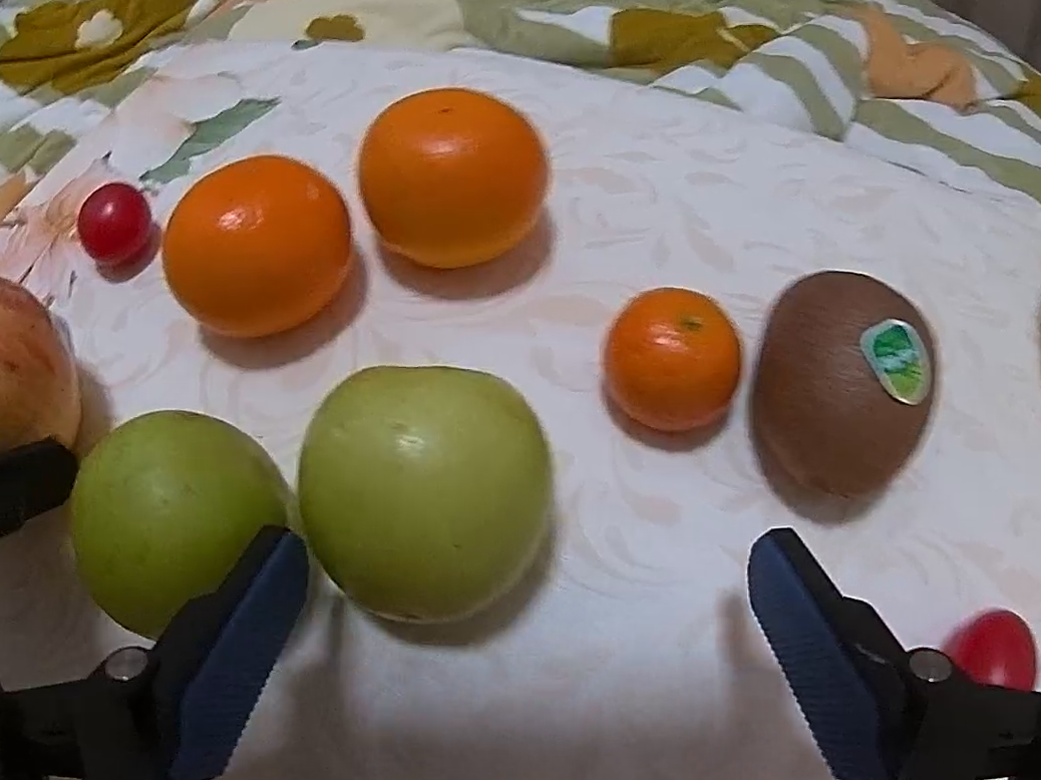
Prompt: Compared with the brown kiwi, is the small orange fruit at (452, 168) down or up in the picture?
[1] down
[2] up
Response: [2]

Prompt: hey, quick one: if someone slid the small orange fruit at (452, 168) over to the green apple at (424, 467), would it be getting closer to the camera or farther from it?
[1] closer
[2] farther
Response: [1]

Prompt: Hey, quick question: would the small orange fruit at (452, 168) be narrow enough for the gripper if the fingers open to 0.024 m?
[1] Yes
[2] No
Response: [2]

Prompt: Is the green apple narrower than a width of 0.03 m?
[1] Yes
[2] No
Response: [2]

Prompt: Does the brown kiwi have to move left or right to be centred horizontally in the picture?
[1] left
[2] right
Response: [1]

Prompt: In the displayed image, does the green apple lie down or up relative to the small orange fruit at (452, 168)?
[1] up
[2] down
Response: [2]

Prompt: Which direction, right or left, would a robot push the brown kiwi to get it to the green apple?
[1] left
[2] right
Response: [1]

